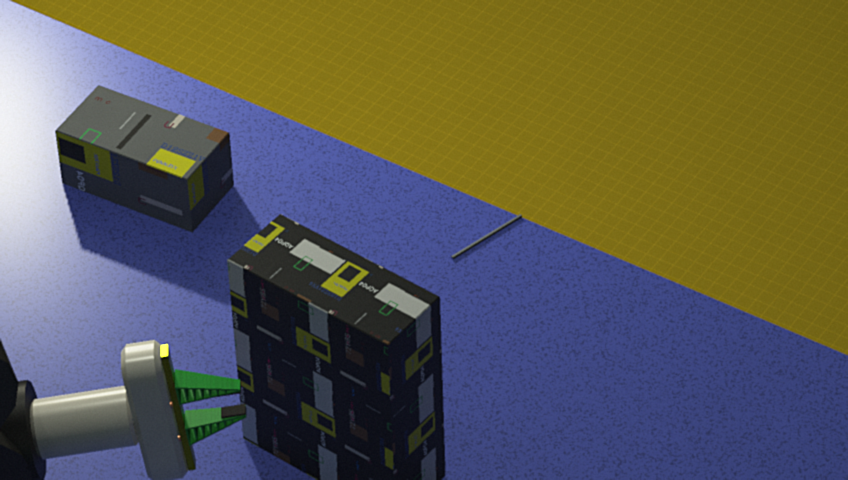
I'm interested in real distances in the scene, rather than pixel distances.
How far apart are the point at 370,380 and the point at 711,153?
170.9 cm

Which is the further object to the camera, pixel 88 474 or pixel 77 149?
pixel 77 149

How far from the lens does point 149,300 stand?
2.919 m

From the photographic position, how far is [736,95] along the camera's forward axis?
4.350m

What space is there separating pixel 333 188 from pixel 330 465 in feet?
1.193

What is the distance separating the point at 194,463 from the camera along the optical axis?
2663 millimetres

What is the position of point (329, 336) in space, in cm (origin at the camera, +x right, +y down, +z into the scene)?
(-7.4, 7.5, 262.6)

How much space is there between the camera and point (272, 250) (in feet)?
8.728

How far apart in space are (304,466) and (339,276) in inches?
7.95

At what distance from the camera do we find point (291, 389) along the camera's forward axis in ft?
8.875

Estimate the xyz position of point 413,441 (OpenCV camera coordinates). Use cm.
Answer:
(-0.8, 16.0, 268.6)

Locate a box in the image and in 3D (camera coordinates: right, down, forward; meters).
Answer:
[336, 359], at (-0.068, 0.093, 2.638)

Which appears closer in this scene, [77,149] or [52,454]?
[52,454]

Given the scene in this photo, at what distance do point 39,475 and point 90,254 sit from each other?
377 mm

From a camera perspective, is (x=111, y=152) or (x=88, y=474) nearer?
(x=88, y=474)

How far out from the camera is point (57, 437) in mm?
2619

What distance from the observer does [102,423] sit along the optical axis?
2.617 meters

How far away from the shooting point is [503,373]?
2844 millimetres
